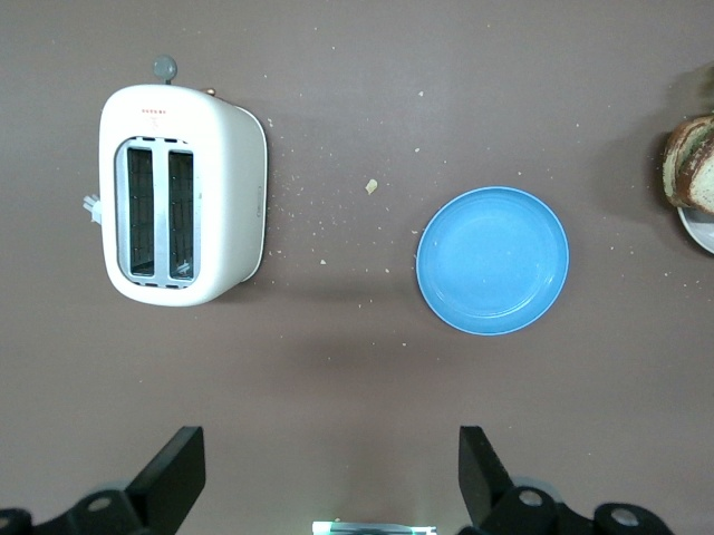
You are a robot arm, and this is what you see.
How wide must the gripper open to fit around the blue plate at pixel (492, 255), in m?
I'd put it at 0.198 metres.
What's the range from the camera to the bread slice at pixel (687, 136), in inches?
I'd estimate 19.3 inches.
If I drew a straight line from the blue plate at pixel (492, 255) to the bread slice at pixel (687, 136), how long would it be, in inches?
10.0 inches or so.
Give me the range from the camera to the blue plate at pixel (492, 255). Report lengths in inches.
It's roughly 22.8 inches from the lens.
